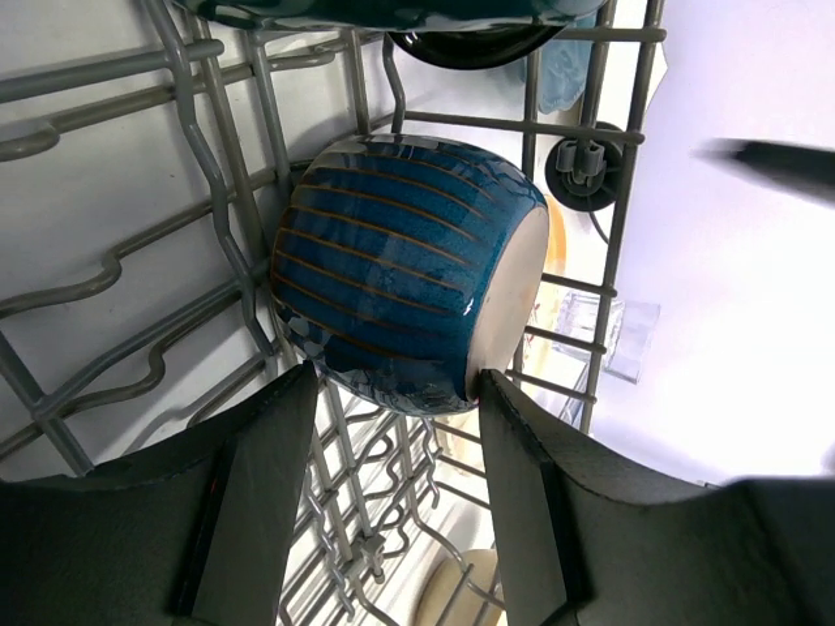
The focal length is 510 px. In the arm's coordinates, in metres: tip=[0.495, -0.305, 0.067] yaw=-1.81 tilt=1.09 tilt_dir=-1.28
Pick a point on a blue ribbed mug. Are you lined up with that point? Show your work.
Blue ribbed mug: at (410, 251)
Where the gripper would land if lowered vertically: (395, 377)
Error right in the image ≈ -0.005 m (measured parallel to the ground, though from here the point appears right of the landing spot)
Error up in the image ≈ 0.040 m
Image right, in the arm's axes = (cos(yaw), sin(yaw)) = (cos(-1.81), sin(-1.81)) = (-0.237, -0.972)
Image up, in the arm's axes = (-sin(yaw), cos(yaw)) = (0.972, -0.237)
Move = error right × image right + error up × image up = -0.005 × (-0.237, -0.972) + 0.040 × (0.972, -0.237) = (0.040, -0.005) m
Target = tip + move = (0.495, -0.305) + (0.040, -0.005) = (0.535, -0.310) m
Distance to move = √(0.040² + (-0.005)²) = 0.040 m
Lined up (within 0.02 m)? 0.040 ≥ 0.02, so no
